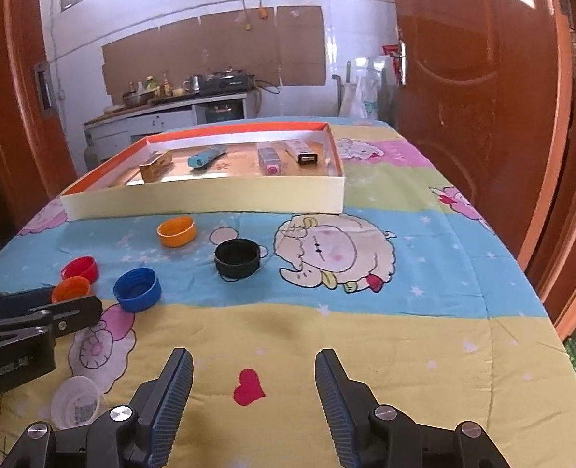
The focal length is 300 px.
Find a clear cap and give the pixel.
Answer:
(77, 403)

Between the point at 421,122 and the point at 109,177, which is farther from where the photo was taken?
the point at 421,122

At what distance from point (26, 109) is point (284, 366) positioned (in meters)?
0.470

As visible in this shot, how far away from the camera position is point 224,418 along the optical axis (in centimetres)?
10.6

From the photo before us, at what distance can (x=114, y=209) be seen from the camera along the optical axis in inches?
10.45

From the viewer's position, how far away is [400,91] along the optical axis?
3.425 ft

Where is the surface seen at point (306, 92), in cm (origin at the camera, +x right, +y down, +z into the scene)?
(15.7, -106.3, 205.6)

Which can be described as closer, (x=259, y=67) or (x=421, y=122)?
(x=421, y=122)

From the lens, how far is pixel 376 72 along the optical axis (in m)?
1.972

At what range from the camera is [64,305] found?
0.127 metres

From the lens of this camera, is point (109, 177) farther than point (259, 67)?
No

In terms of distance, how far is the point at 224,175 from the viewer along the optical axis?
0.331 meters

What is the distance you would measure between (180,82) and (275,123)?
6.833 feet

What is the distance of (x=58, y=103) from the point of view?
2031mm

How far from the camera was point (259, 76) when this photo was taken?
2.030m

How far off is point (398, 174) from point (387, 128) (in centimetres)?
29.5

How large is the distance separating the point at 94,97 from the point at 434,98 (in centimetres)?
261.0

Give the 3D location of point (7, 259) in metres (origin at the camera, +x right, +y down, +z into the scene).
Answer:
(-0.303, 0.014, 0.216)
